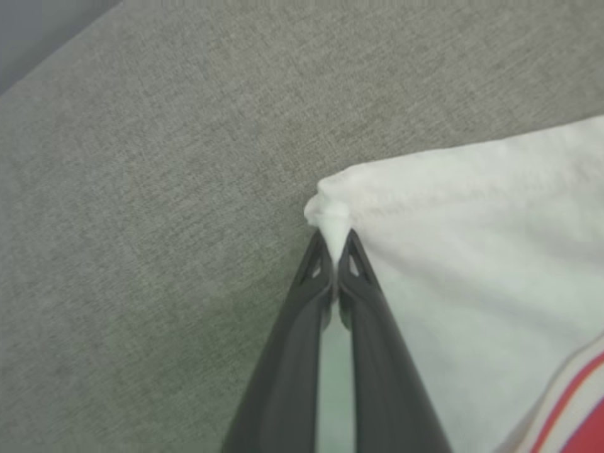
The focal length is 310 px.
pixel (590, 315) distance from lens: 9 centimeters
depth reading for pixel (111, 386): 11 centimeters
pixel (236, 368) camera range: 10 centimeters
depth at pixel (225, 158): 10 centimeters
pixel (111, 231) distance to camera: 11 centimeters
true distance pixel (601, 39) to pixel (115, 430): 21 centimeters
